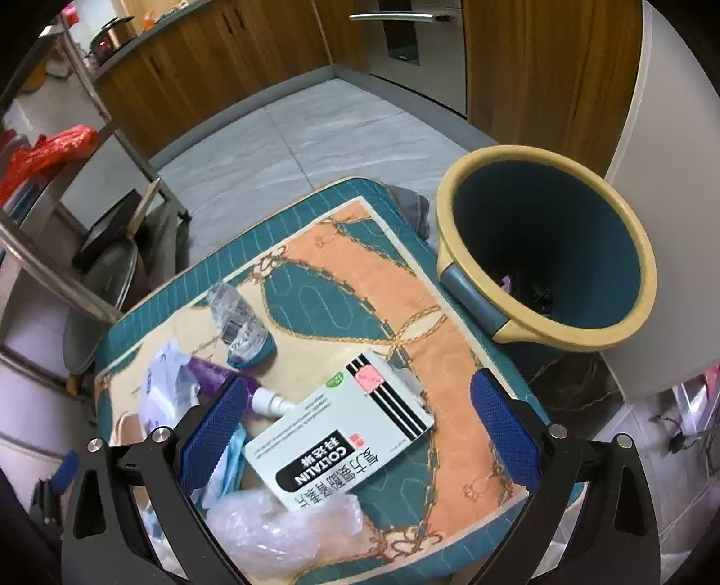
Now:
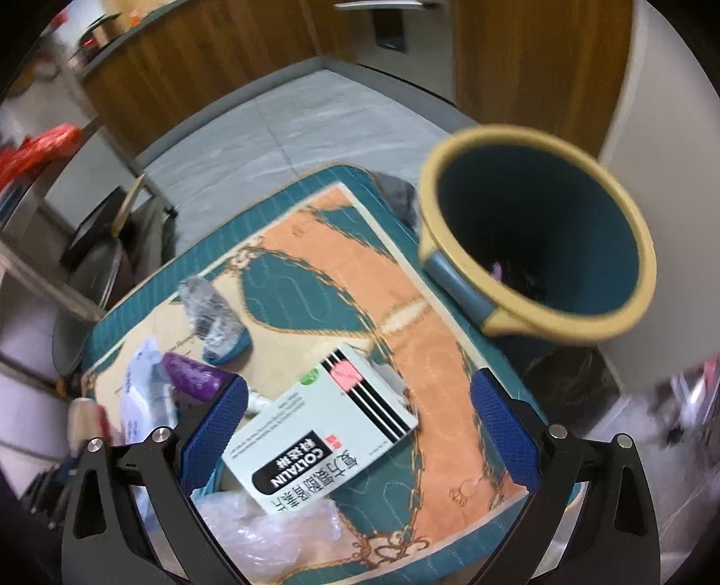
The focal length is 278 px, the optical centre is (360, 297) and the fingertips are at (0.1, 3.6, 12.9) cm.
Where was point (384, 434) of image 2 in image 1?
[403, 432]
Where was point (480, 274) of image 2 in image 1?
[492, 286]
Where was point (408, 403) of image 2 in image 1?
[425, 404]
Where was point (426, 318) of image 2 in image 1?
[442, 327]
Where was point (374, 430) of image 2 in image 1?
[394, 429]
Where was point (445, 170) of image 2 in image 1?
[460, 186]
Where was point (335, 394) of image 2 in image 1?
[359, 396]
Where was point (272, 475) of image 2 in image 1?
[296, 473]
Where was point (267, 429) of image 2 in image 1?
[293, 429]
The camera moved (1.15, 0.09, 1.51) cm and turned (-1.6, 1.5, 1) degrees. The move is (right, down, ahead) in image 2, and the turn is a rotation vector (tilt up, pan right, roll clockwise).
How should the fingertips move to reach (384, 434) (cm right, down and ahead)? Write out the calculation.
Match in image 1: (403, 432)
Lens distortion: too large to triangulate
Depth by eye ≈ 15.6 cm
Right of the camera ≈ 1.4 cm
Down from the camera ≈ 8.4 cm
From the fingertips = (right, down, depth) - fingertips = (1.4, 8.4, 15.6) - (0.1, 3.6, 12.9) = (1.3, 4.8, 2.7) cm
Between the fingers? no
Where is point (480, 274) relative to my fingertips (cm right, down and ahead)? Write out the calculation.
Match in image 1: (492, 286)
Lens distortion: small
With the camera's turn undone = (492, 286) rotated by (1.6, -1.5, -1) degrees = (483, 276)
Disparity in x = 483 - 480 = 3 px, too small to triangulate
Depth by eye ≈ 17.9 cm
Right of the camera ≈ 8.3 cm
Down from the camera ≈ -1.6 cm
From the fingertips = (right, down, depth) - fingertips = (8.3, -1.6, 17.9) - (0.1, 3.6, 12.9) = (8.2, -5.2, 5.0) cm
Between the fingers? no
